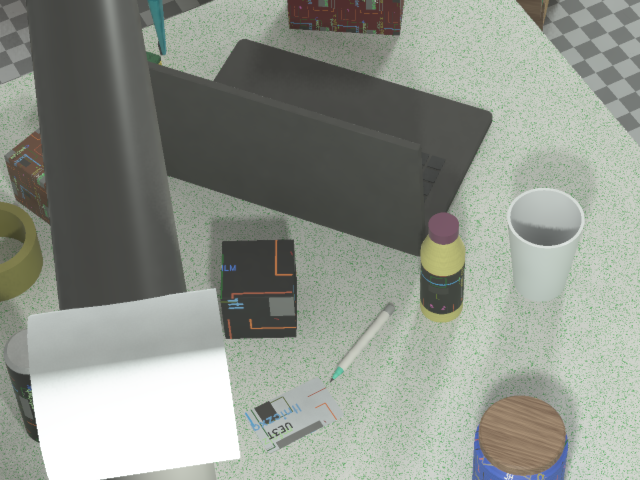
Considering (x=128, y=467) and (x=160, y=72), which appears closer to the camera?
(x=128, y=467)

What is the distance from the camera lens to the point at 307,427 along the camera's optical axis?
180.6 centimetres

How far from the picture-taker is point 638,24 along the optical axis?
320.0cm

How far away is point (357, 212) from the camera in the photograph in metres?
1.904

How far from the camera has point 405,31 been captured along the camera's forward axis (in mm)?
2131

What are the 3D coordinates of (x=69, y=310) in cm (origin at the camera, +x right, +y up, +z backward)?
(-13.8, -3.9, -100.8)

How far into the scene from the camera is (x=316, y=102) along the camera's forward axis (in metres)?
2.053

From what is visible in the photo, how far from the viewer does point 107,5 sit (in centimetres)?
118.0

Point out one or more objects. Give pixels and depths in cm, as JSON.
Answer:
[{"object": "jar", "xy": [520, 441], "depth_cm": 166.2}, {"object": "cup", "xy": [543, 228], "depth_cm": 188.3}]

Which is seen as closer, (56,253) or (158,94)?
(56,253)

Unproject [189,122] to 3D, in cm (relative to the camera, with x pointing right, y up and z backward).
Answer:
(-13.5, 12.1, -189.3)

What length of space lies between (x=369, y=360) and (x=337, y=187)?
0.180 m

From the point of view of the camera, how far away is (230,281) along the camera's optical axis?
1.830 m

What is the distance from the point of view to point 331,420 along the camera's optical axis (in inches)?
71.28

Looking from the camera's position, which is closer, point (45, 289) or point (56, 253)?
point (56, 253)

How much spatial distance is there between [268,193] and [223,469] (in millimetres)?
322

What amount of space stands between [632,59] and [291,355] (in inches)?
57.96

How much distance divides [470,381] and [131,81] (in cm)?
78.2
